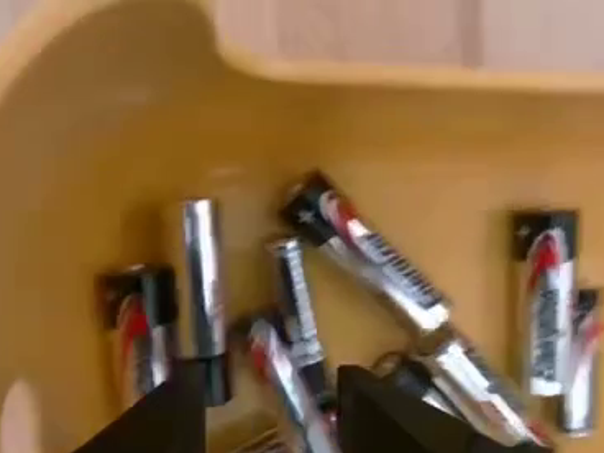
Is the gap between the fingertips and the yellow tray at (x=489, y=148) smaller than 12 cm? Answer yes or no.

yes

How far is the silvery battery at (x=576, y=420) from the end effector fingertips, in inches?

approx. 3.9 in

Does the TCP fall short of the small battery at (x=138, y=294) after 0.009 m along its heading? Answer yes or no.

yes

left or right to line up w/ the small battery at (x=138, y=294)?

left

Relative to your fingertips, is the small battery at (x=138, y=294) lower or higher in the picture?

higher

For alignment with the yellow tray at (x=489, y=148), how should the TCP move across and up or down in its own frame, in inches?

right by 2.3 in and up by 1.8 in

